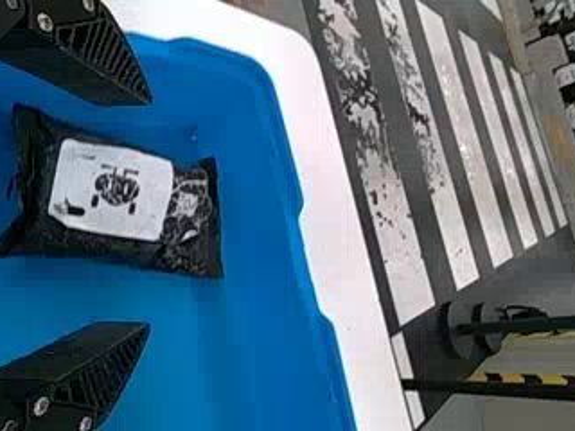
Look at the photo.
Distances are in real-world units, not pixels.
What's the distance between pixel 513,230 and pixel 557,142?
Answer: 3.53m
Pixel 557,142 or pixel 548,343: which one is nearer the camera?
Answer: Pixel 548,343
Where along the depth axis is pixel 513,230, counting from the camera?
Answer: 3.45m
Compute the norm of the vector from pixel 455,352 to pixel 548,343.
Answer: 0.77m
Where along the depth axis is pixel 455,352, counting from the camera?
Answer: 2.13m
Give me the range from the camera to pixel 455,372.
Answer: 2.11m
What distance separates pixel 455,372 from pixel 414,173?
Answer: 1.15m
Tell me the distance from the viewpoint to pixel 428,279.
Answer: 2.15m
